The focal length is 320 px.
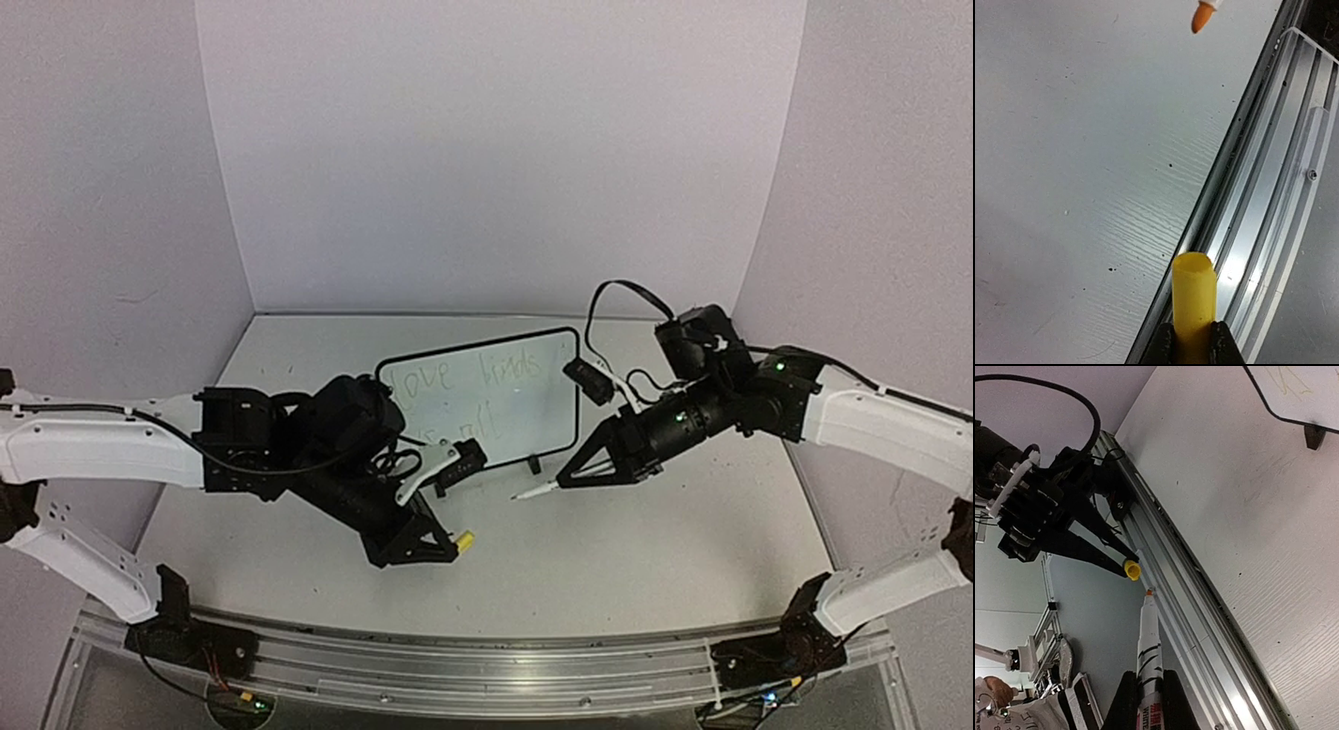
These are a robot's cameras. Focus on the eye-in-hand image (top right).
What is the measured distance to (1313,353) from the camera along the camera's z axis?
275mm

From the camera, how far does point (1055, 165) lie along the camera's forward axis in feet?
0.821

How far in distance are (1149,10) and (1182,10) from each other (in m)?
0.038

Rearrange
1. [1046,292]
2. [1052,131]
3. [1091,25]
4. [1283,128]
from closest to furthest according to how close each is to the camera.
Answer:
[1046,292]
[1052,131]
[1091,25]
[1283,128]

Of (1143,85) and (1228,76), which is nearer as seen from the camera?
(1143,85)

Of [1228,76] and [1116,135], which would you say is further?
[1228,76]

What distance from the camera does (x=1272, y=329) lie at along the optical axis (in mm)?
266

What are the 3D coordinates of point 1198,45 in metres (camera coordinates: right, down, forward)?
(0.040, -0.139, 0.304)

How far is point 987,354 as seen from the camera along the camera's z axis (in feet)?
0.691

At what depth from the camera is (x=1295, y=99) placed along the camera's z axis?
31.4 cm

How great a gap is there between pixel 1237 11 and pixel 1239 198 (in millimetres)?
219

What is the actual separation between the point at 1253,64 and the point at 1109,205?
21.5 cm

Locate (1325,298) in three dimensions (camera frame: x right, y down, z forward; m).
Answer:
(0.174, 0.126, 0.289)

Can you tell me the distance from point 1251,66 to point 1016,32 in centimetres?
24.2

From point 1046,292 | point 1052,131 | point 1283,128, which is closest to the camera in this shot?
point 1046,292

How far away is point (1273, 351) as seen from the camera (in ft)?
0.864

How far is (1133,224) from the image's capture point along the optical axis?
26.0 cm

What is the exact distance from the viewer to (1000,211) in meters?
0.233

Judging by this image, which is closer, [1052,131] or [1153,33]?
[1052,131]

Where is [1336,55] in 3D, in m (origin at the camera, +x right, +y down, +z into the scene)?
(0.234, -0.167, 0.351)

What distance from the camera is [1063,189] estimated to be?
24.9 centimetres

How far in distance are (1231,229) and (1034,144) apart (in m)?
0.182

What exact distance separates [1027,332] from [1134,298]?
0.308ft
